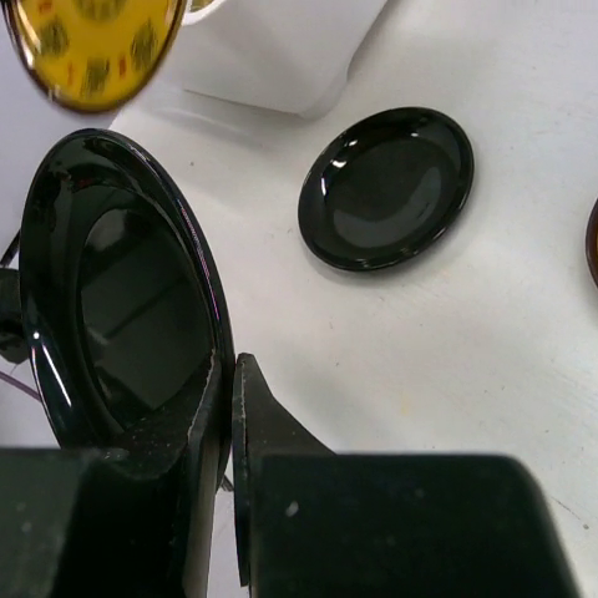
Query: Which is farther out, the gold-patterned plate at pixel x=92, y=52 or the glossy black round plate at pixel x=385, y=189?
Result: The glossy black round plate.
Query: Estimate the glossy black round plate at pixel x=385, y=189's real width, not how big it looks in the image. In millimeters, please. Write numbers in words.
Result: One hundred forty-eight millimetres.
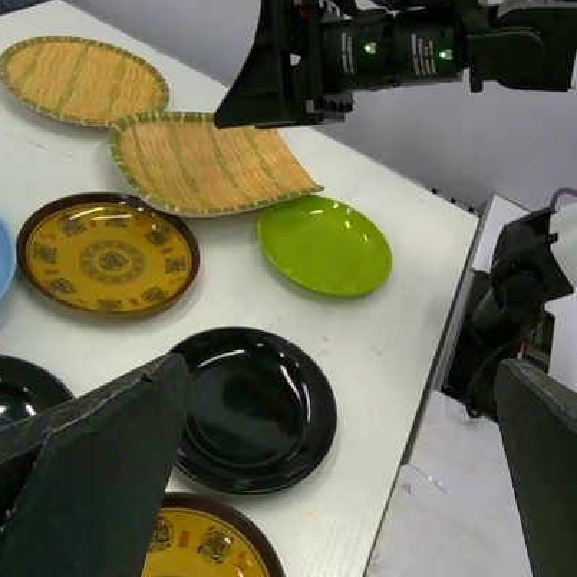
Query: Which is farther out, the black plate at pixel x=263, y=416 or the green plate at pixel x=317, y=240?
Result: The green plate.
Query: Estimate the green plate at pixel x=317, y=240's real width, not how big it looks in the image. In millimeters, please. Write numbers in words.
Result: One hundred fifty millimetres.
